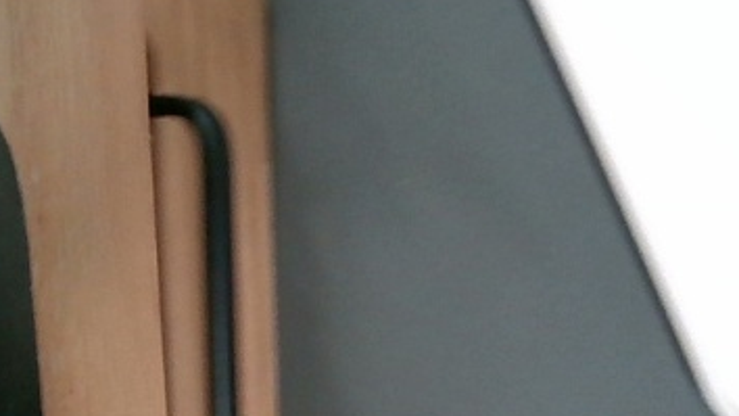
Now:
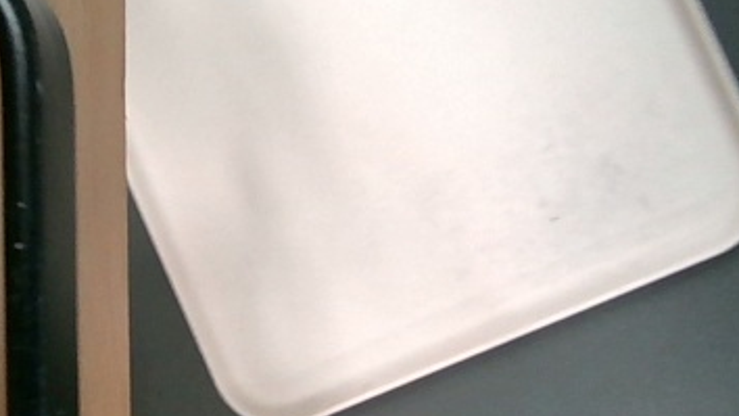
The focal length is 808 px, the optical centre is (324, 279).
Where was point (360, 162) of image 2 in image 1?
out of view
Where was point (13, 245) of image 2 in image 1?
moved
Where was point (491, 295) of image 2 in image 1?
out of view
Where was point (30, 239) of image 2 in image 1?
moved
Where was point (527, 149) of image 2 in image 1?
out of view
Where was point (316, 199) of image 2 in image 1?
out of view
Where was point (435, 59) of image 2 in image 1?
out of view
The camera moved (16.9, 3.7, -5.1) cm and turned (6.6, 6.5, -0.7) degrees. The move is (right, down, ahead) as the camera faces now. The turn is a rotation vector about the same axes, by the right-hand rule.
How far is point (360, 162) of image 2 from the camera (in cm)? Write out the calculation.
Same point in image 1: out of view, so can't triangulate
Estimated depth ≈ 39.6 cm
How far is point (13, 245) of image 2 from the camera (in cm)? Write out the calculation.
Same point in image 1: it moved, so can't triangulate
Estimated depth ≈ 12.8 cm
